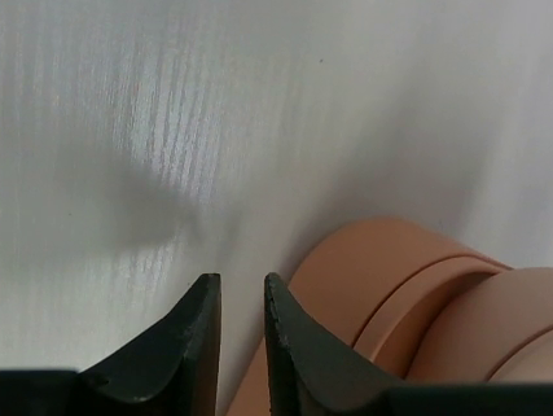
> how far away is the surface at 242,161 from the camera in this shot
A) 16.1 cm
B) 22.8 cm
A
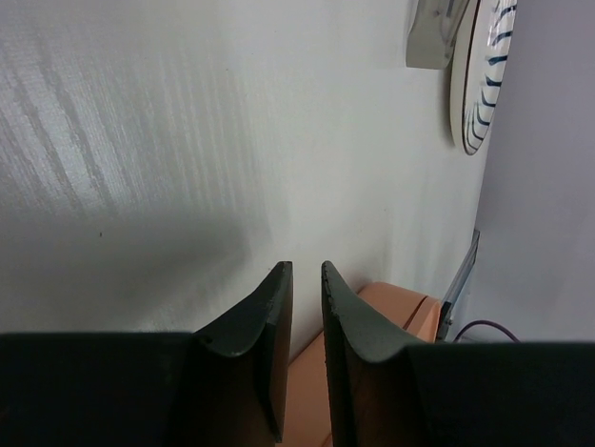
> how far away is the surface at 362,291 from the camera in this shot
A) 39.5 cm
B) 26.0 cm
B
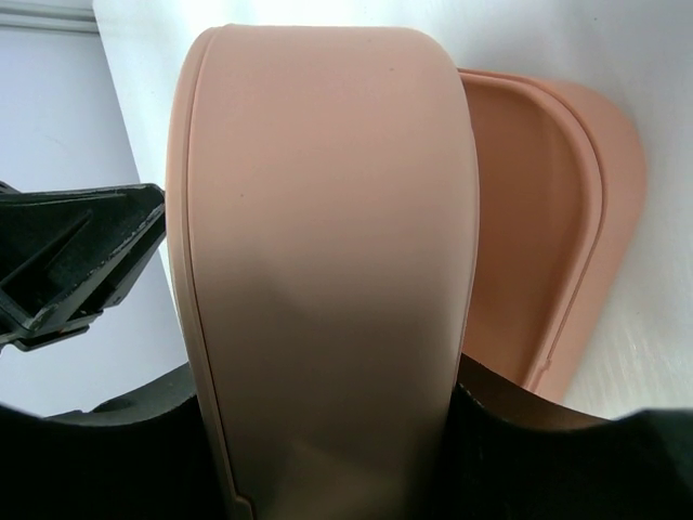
> how far away is the surface at 596,35 from the camera in this shot
A) 14.4 cm
B) 9.8 cm
C) 21.0 cm
A
